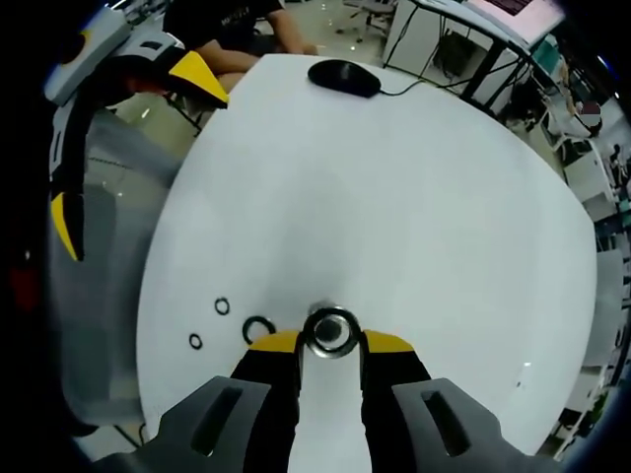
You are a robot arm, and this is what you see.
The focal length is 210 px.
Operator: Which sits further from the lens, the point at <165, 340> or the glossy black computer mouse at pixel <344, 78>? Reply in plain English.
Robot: Comparing how far the glossy black computer mouse at pixel <344, 78> and the point at <165, 340> are from the camera, the farther is the glossy black computer mouse at pixel <344, 78>.
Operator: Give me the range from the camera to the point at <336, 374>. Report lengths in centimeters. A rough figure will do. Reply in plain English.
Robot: Seen from the camera, the point at <336, 374> lies at a depth of 18 cm.
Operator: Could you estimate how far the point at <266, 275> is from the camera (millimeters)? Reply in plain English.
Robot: Relative to the camera, the point at <266, 275> sits at a depth of 195 mm.
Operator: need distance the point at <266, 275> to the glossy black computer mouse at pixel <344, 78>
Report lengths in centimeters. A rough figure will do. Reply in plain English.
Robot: The segment joining the point at <266, 275> and the glossy black computer mouse at pixel <344, 78> has a length of 28 cm.
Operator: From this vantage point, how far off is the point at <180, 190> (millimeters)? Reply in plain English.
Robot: The point at <180, 190> has a depth from the camera of 212 mm.
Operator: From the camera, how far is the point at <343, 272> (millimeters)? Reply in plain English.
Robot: The point at <343, 272> is at a depth of 197 mm.
